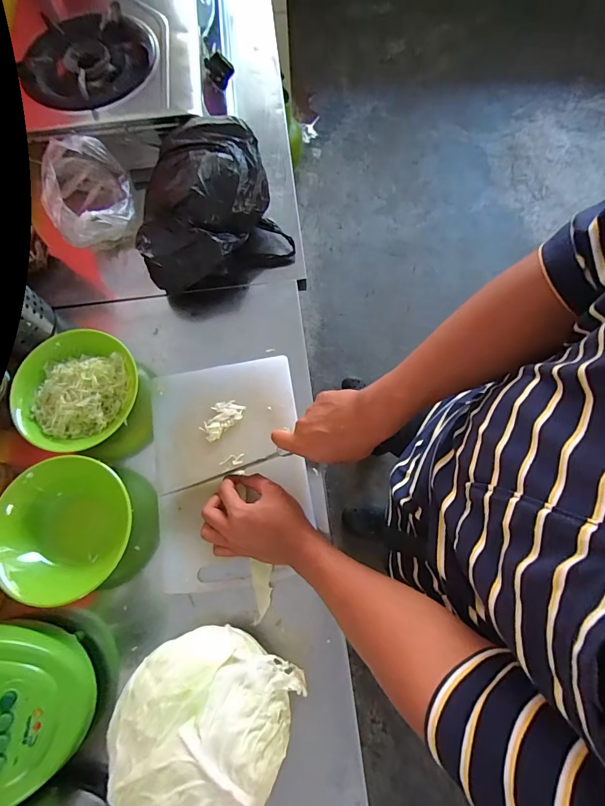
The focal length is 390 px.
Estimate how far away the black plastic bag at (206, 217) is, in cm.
60.6
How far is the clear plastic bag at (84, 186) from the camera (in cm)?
60.0
